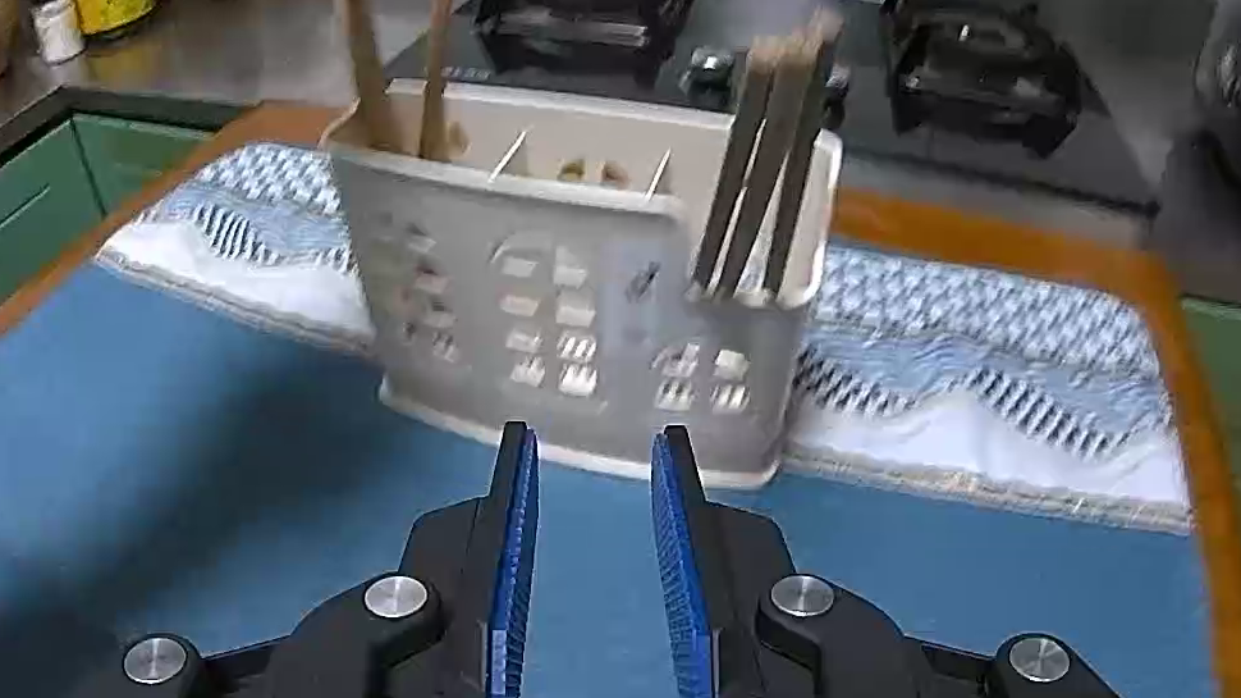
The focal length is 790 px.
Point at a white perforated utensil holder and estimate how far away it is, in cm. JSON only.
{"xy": [526, 267], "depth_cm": 28.8}
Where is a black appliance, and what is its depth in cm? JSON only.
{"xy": [967, 87], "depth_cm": 70.4}
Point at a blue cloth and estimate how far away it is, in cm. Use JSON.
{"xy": [142, 464], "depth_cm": 33.5}
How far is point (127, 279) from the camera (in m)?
0.453
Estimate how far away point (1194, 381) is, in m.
0.375
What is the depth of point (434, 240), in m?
0.297
